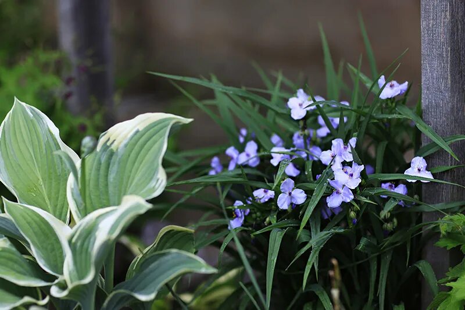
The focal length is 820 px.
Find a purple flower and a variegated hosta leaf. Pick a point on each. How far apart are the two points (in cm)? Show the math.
Purple flower: at (301, 104), depth ≈ 136.1 cm
Variegated hosta leaf: at (122, 164), depth ≈ 115.3 cm
Gap in the image plane ≈ 28.5 cm
Depth gap = 136.1 - 115.3 = 20.8 cm
Total distance = sqrt(gap in the image plane^2 + depth gap^2) = sqrt(28.5^2 + 20.8^2) = 35.3 cm
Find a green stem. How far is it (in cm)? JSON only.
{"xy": [110, 270], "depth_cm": 118.6}
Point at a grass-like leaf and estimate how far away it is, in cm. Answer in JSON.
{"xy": [272, 260], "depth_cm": 120.0}
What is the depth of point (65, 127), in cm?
175.2
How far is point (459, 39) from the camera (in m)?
1.274
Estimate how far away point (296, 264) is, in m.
1.343
